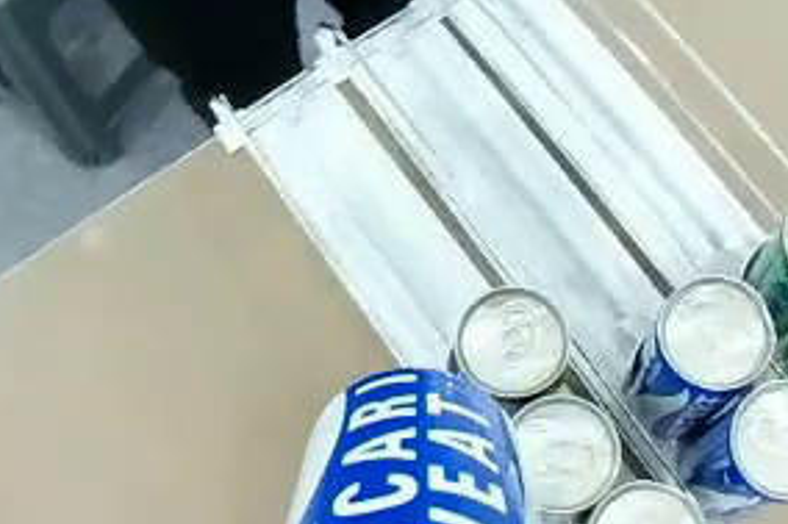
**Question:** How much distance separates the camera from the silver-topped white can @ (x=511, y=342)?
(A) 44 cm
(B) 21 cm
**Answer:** A

